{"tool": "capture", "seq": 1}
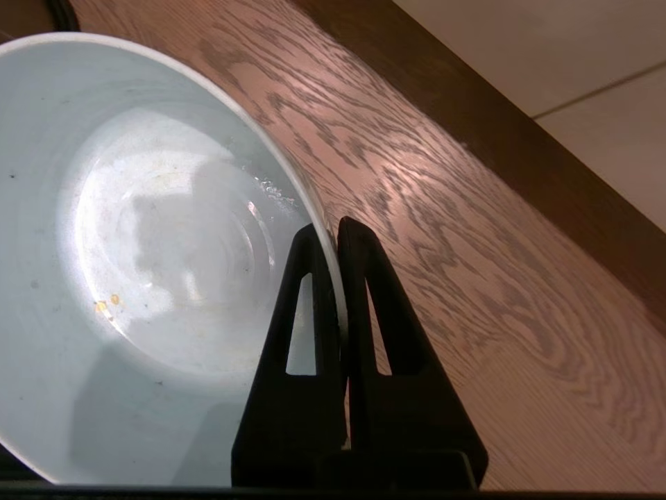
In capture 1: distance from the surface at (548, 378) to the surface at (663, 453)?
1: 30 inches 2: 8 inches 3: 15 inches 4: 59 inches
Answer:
2
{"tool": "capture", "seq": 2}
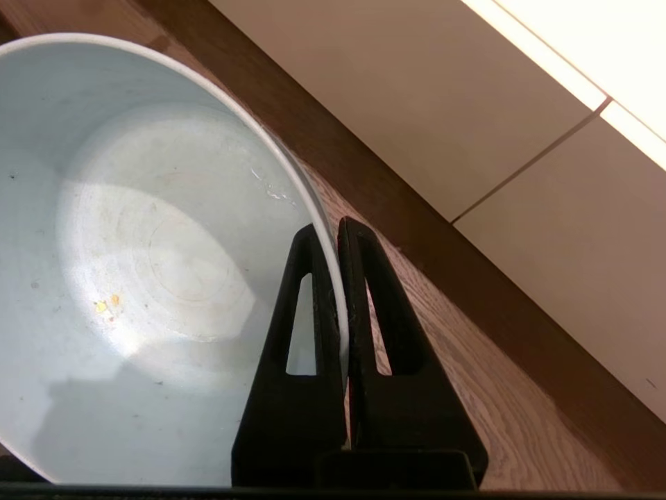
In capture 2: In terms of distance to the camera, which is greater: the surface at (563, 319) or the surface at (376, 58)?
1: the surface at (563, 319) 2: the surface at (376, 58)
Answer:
1
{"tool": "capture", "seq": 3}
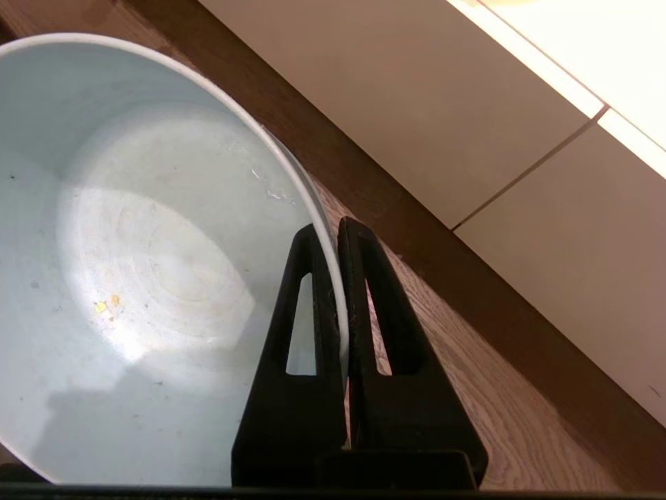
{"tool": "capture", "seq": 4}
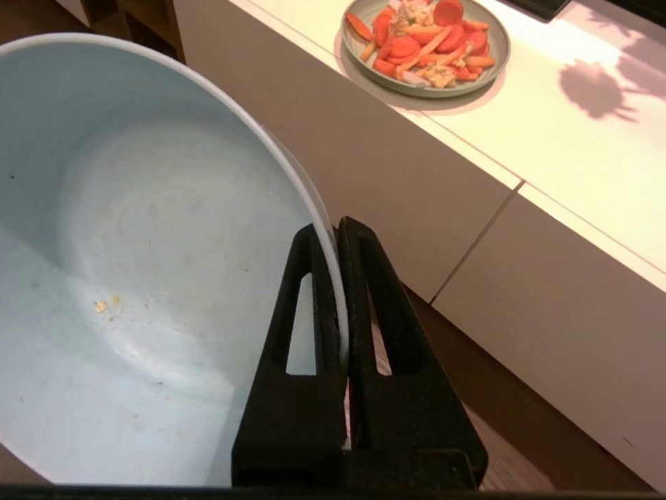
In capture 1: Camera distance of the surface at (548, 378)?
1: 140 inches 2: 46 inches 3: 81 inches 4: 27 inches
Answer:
4
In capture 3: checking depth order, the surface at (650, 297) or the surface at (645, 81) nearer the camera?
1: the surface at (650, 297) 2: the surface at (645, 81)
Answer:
2
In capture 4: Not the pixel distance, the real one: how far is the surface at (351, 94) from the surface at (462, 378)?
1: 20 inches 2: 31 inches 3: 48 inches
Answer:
1
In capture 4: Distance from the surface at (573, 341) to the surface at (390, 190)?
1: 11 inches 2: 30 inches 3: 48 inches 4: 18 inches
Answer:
1
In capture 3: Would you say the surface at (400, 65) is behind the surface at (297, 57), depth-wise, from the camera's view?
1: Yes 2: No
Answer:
2
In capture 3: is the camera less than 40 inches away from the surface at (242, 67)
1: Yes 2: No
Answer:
1
